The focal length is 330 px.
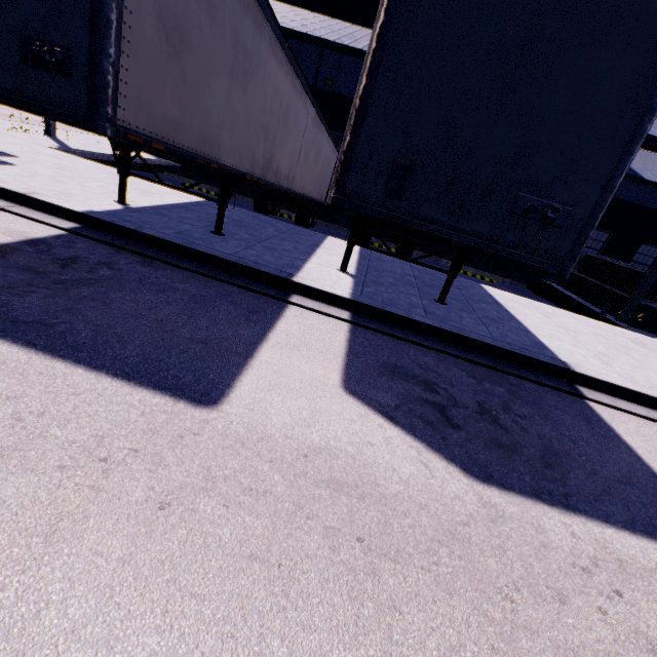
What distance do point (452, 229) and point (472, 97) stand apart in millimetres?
1159

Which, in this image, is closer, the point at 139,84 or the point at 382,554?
the point at 382,554

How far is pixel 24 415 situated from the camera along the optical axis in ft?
7.70

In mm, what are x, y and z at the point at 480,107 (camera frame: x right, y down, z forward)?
(1399, -2031, 3016)

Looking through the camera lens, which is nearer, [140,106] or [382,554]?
[382,554]

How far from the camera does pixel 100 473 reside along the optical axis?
212cm

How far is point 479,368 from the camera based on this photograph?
525 cm

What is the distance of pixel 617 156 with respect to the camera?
2.99 m

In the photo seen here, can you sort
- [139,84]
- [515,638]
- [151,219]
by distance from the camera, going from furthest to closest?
[151,219] > [139,84] > [515,638]

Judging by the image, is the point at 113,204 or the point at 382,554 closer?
the point at 382,554

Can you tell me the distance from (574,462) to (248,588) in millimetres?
3694

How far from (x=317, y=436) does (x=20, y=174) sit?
8.77m

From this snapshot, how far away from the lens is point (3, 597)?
1506mm

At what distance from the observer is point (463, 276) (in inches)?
624

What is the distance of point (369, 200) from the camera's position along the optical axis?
338cm

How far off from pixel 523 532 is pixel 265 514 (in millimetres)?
2065

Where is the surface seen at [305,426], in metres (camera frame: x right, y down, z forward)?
(-0.21, 0.90, 3.02)

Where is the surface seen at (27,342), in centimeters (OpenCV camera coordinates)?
(-275, 13, 300)

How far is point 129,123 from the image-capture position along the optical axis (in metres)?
3.60

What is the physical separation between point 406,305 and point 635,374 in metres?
4.66

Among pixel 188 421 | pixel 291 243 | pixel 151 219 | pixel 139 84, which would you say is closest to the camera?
pixel 188 421

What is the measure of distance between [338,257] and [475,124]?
5317 mm

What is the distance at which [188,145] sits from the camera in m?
4.72
